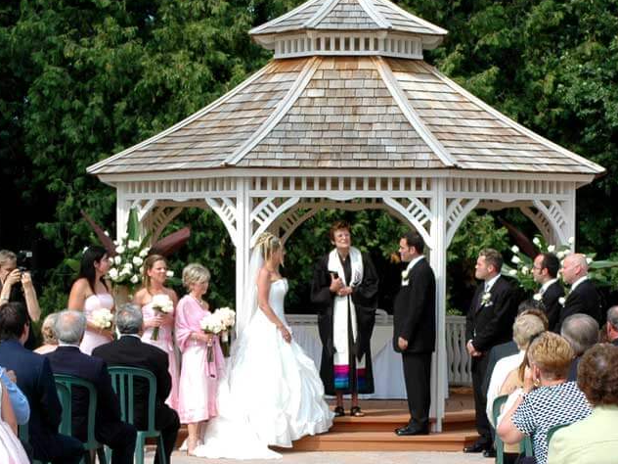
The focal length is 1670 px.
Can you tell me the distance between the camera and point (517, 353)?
11706mm

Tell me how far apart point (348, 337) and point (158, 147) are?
2.88 m

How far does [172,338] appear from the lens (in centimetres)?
1567

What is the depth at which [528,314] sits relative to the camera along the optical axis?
32.3ft

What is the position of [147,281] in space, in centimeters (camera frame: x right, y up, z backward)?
(-151, -46, -1563)

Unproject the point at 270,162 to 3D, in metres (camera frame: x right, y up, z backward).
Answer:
(-0.37, 0.68, -16.21)

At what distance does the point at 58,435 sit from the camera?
33.6ft

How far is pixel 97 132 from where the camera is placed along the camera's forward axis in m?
25.3

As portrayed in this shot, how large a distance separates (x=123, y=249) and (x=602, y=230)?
442 inches

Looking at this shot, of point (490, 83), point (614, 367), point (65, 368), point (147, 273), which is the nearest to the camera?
point (614, 367)

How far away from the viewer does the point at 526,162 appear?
16.8 metres

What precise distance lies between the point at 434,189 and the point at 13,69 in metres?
11.6

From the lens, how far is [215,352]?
15.3m

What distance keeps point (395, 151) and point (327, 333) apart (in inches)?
78.6

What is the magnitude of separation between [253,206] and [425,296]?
2.04 meters

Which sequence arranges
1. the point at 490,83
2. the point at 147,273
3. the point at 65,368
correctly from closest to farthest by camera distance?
1. the point at 65,368
2. the point at 147,273
3. the point at 490,83

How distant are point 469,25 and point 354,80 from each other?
26.7 ft

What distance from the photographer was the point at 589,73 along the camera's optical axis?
24822 millimetres

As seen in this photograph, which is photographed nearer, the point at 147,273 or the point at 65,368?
the point at 65,368

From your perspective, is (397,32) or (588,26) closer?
(397,32)

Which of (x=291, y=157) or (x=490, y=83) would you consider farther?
(x=490, y=83)

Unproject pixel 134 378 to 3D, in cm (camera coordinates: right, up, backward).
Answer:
(-127, -107, -1224)

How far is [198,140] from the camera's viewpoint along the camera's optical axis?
56.8 feet
